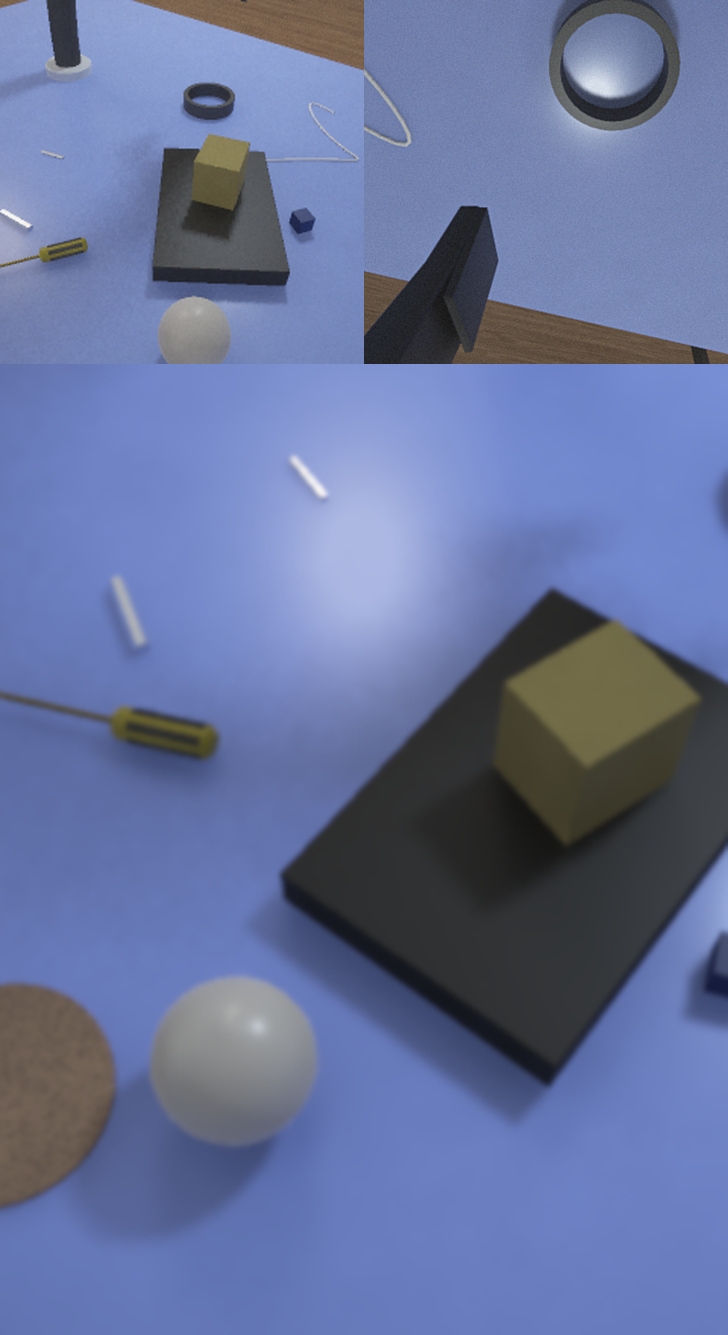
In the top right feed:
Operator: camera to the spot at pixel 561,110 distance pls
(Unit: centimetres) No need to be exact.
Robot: ~29 centimetres
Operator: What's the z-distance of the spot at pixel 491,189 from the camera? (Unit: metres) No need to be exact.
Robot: ~0.35 metres
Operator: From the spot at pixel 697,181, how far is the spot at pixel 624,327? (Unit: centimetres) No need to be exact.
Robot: ~26 centimetres
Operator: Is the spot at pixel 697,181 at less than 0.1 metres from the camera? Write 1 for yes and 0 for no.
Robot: 0
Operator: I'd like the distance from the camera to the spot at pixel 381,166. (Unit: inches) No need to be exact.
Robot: ~14 inches
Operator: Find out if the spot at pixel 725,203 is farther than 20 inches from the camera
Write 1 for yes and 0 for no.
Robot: 0
